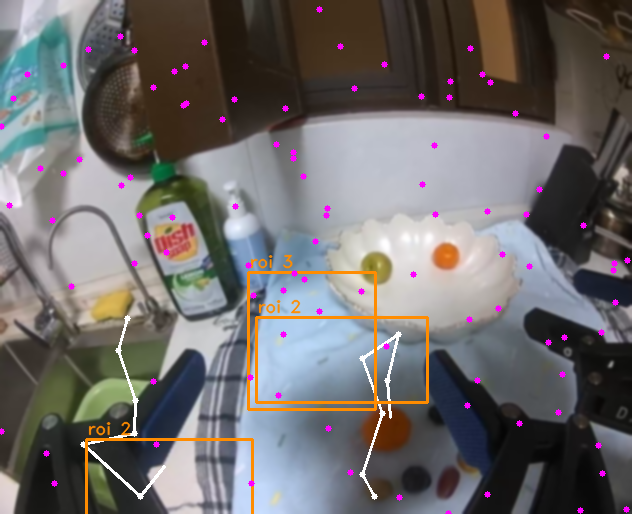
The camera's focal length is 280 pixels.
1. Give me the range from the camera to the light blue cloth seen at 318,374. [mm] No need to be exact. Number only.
308
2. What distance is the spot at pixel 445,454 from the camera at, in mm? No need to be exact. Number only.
201
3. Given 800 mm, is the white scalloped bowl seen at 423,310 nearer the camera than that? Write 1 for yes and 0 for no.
1
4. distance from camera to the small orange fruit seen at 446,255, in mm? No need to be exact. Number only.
427
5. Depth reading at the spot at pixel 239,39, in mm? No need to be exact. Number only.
153
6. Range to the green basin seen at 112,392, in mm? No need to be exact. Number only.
444
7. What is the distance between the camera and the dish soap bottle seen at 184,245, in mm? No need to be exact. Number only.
356
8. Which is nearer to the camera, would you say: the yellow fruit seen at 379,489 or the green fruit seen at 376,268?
yellow fruit
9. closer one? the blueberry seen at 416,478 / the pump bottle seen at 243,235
blueberry
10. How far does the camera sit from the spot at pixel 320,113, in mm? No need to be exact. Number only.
461
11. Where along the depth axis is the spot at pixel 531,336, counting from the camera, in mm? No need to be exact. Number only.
122
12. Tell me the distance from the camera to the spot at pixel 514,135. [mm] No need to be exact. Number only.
444
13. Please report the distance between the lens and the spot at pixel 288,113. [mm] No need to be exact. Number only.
297
